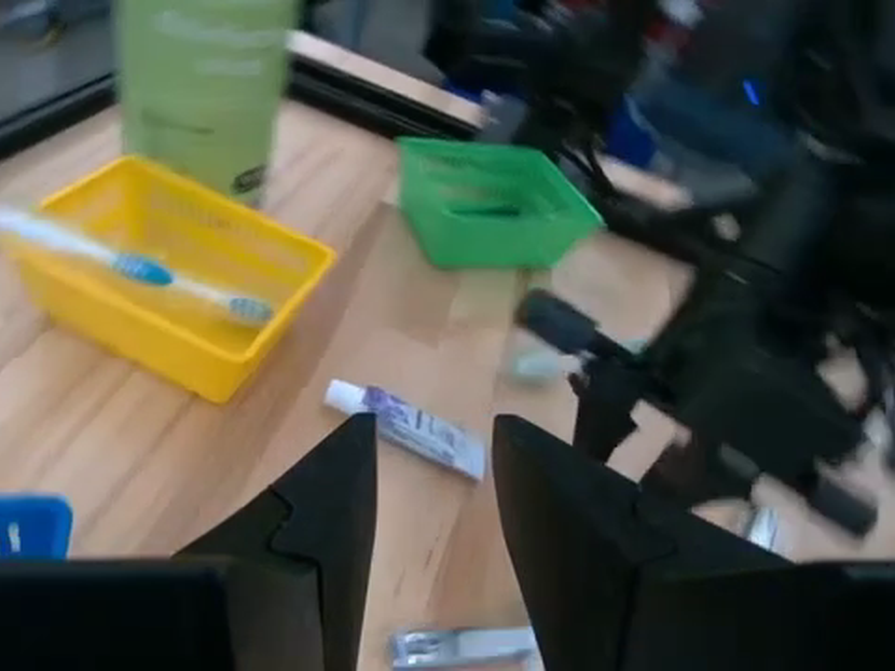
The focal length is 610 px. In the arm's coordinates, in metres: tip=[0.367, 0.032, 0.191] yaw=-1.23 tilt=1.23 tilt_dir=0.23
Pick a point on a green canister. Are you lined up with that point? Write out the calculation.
Green canister: at (202, 84)
Spot straight below the gripper: below the picture
Offset right in the picture ≈ -0.109 m
Offset up in the picture ≈ 0.313 m
Picture right, in the arm's axes = (cos(yaw), sin(yaw)) = (cos(-1.23), sin(-1.23)) = (0.334, -0.942)
Picture up, in the arm's axes = (-sin(yaw), cos(yaw)) = (0.942, 0.334)
Move = offset right * picture right + offset up * picture up = -0.109 * (0.334, -0.942) + 0.313 * (0.942, 0.334) = (0.258, 0.207) m
Target = tip + move = (0.367, 0.032) + (0.258, 0.207) = (0.625, 0.239) m
Distance to move = sqrt(0.258^2 + 0.207^2) = 0.331 m
Lined up (within 0.02 m)? 0.331 >= 0.02, so no
